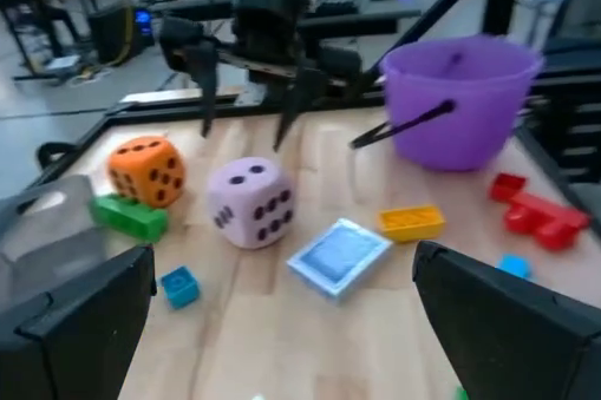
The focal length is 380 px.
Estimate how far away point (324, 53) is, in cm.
33.9
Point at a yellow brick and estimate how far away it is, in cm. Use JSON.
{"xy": [413, 222], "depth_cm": 41.1}
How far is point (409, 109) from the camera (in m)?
0.468
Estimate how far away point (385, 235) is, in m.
0.411
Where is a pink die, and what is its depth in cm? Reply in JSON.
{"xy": [252, 203], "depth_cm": 40.4}
